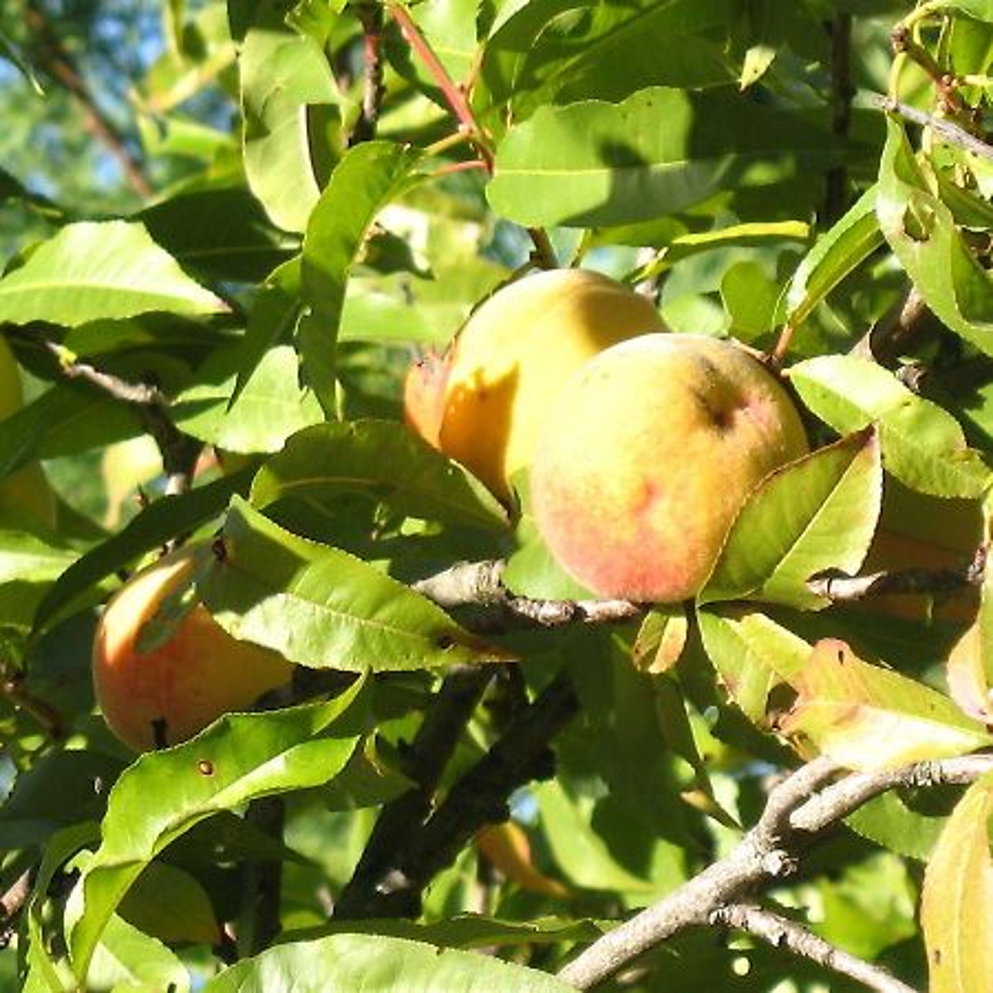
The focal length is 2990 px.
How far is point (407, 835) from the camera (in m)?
0.89
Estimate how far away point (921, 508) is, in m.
0.74
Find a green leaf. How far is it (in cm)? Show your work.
Pixel: (647, 155)
Edges: (488, 186), (828, 137)
Apparent span = √((828 - 488)² + (186 - 137)²) = 344 px
True span ≈ 9.0 cm
Distance = focal length · true span / apparent span = 2990 · 9.0 / 344 = 78.2 cm
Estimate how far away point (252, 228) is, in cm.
93.9
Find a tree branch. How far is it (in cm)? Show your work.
Pixel: (466, 808)
Edges: (340, 919), (572, 691)
Apparent span = √((572 - 340)² + (919 - 691)²) = 325 px
True span ≈ 9.7 cm
Distance = focal length · true span / apparent span = 2990 · 9.7 / 325 = 89.2 cm
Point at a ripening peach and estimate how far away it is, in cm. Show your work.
Pixel: (658, 462)
Edges: (570, 572), (746, 351)
Apparent span = √((746 - 570)² + (572 - 351)²) = 283 px
True span ≈ 6.6 cm
Distance = focal length · true span / apparent span = 2990 · 6.6 / 283 = 69.7 cm
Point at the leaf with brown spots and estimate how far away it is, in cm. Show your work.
Pixel: (874, 713)
Edges: (793, 687), (987, 744)
Apparent span = √((987 - 793)² + (744 - 687)²) = 202 px
True span ≈ 4.3 cm
Distance = focal length · true span / apparent span = 2990 · 4.3 / 202 = 63.6 cm
